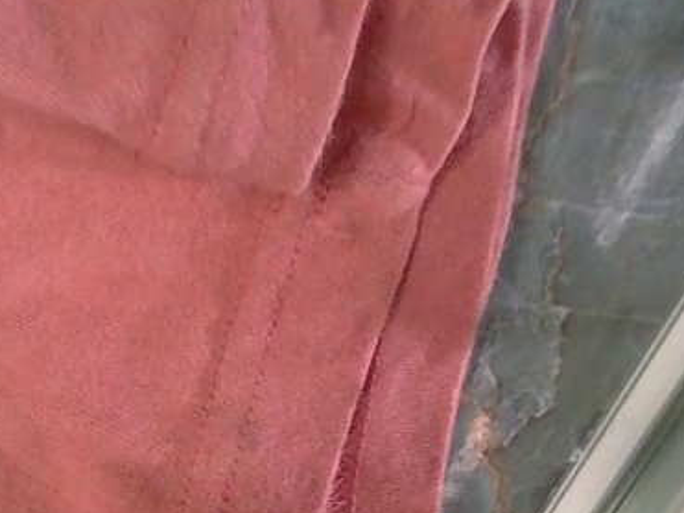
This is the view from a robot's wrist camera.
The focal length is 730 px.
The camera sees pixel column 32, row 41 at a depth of 9.1 centimetres.
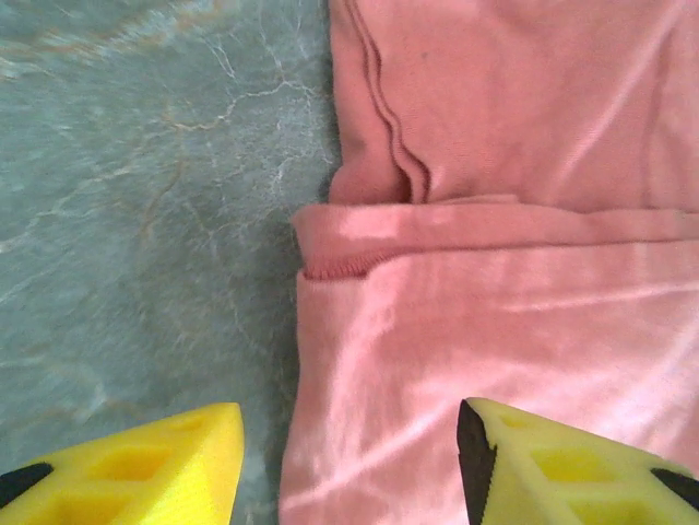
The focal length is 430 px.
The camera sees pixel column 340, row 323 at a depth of 12.3 centimetres.
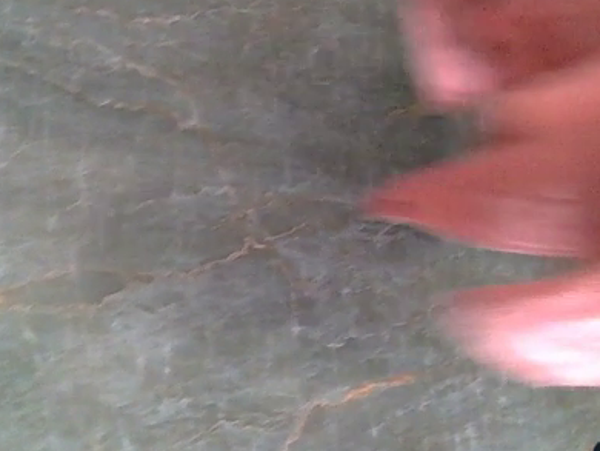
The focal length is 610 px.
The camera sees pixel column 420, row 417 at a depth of 36.3 centimetres.
